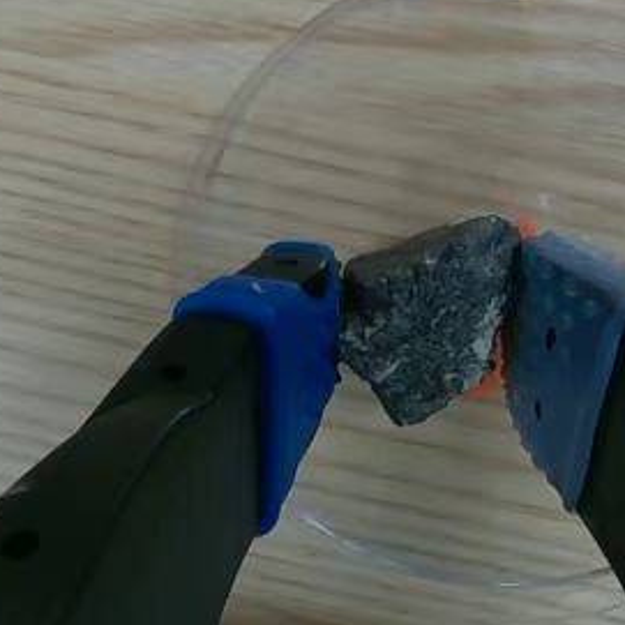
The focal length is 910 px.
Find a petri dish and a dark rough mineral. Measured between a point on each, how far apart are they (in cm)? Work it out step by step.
Petri dish: at (582, 98), depth ≈ 12.4 cm
Dark rough mineral: at (423, 300), depth ≈ 13.1 cm
Gap across the image ≈ 3.5 cm
Depth gap = 13.1 − 12.4 = 0.7 cm
Distance = √(gap across the image² + depth gap²) = √(3.5² + 0.7²) = 3.6 cm
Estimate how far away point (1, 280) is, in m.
0.14
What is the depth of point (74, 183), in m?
0.13
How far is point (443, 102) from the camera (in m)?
0.13
